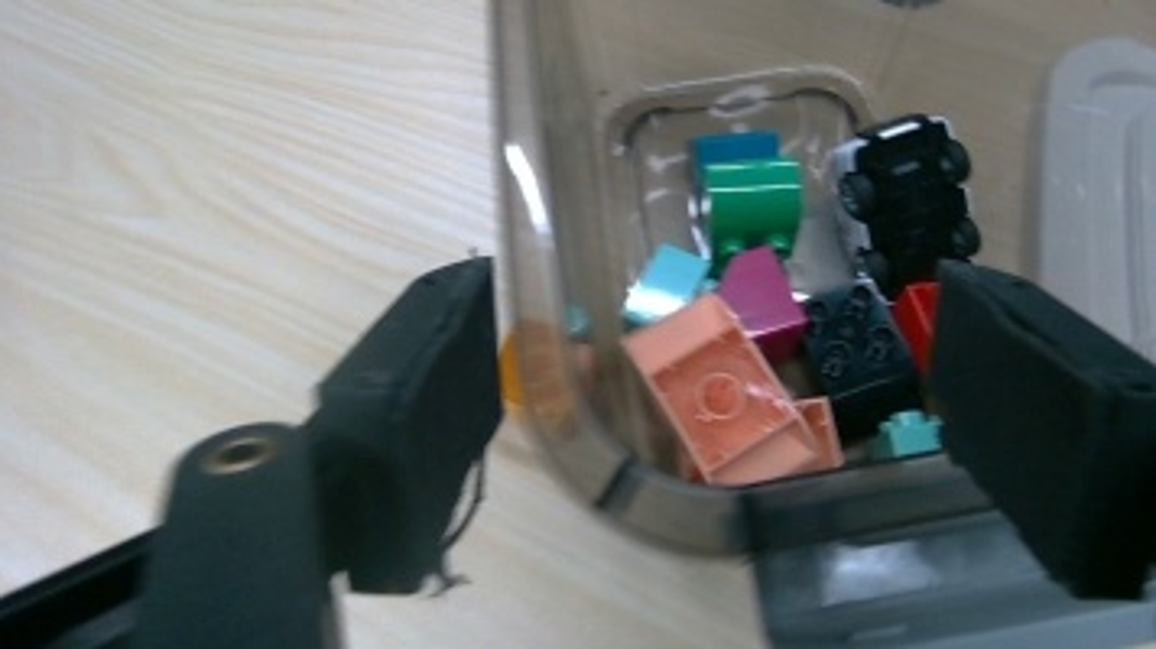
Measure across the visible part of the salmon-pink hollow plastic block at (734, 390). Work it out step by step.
True span ≈ 3.3 cm
Edges: (675, 426), (770, 370)
Apparent span = √((770 − 675)² + (426 − 370)²) = 110 px
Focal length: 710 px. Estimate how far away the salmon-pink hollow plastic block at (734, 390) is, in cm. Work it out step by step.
Depth = focal length × true span / apparent span = 710 × 3.3 / 110 = 21.3 cm
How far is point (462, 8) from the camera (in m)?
0.365
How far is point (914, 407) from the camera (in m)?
0.233
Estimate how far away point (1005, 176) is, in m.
0.296
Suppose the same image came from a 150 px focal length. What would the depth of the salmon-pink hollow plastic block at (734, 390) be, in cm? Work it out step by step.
Depth = focal length × true span / apparent span = 150 × 3.3 / 110 = 4.5 cm
